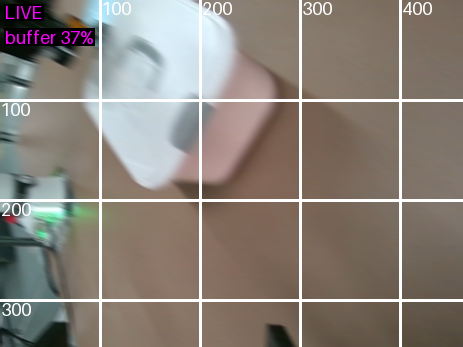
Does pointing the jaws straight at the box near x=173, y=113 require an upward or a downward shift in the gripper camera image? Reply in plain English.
The gripper should go up.
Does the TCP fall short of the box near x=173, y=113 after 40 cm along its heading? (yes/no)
No
